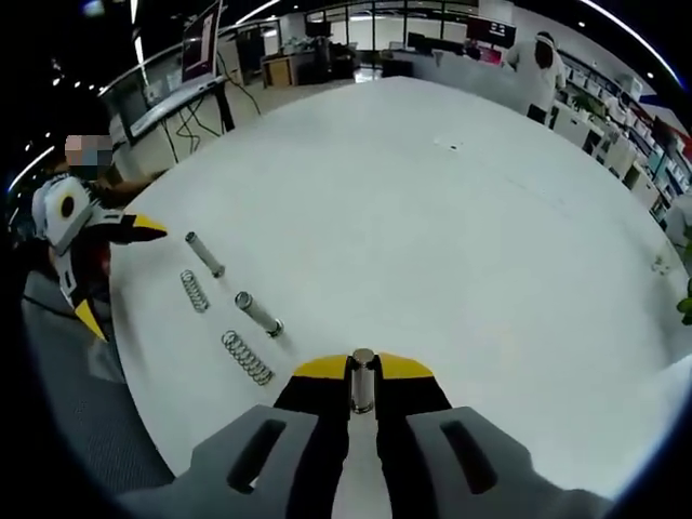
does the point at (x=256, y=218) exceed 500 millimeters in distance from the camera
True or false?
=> false
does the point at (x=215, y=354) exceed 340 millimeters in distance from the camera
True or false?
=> false
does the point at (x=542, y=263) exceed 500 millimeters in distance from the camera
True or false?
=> false
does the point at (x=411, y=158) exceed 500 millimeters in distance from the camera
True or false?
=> false
